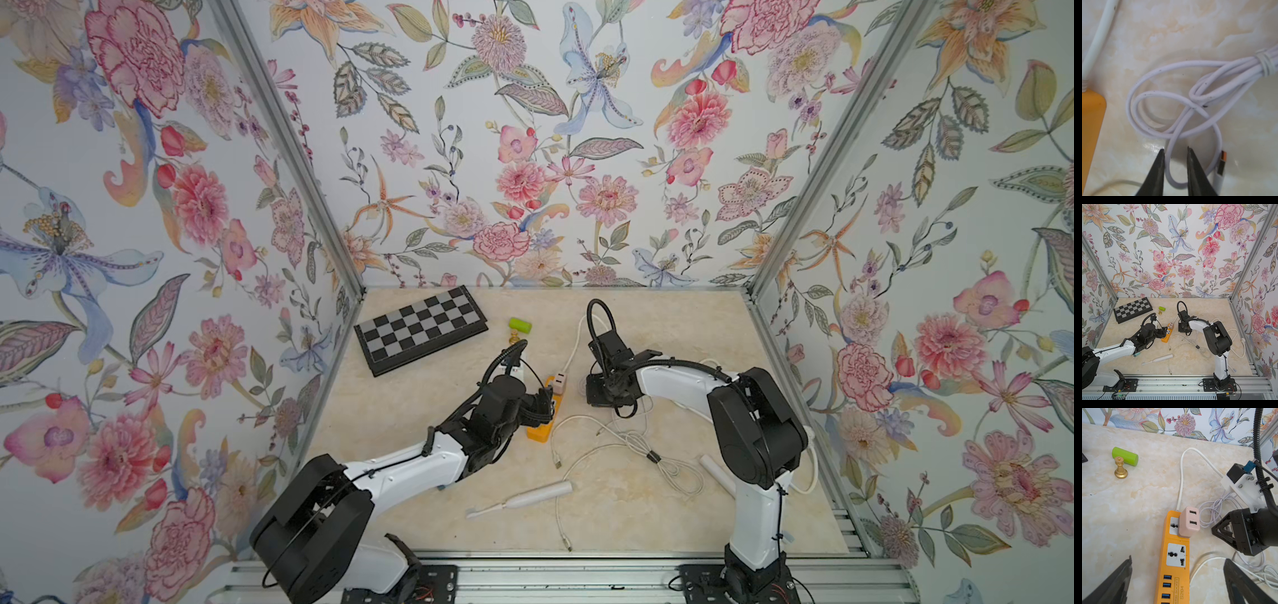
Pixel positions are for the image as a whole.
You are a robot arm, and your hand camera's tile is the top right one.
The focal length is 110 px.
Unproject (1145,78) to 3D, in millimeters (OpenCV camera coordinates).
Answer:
(-29, -15, 89)

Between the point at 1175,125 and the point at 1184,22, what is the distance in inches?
3.08

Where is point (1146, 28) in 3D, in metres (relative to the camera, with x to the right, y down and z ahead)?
(-0.028, -0.054, 0.088)

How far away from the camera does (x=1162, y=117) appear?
9.9 cm

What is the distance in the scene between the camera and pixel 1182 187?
3.87 inches

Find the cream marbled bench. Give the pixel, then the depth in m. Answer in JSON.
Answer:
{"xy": [1277, 127], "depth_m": 0.087}

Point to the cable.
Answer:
(1246, 67)

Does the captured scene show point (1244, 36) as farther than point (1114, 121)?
No

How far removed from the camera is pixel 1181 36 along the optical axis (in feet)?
0.280

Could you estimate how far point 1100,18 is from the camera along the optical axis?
0.092 meters

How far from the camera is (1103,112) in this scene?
0.103m

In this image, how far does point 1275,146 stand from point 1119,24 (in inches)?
6.19

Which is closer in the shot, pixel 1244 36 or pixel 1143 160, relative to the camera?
pixel 1244 36

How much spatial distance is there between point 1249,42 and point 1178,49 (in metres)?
0.053

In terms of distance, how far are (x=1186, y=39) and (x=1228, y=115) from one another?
65 millimetres

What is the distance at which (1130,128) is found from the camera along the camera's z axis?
105 mm

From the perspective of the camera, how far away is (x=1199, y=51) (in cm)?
8.6

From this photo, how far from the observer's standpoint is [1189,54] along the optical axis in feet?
0.285
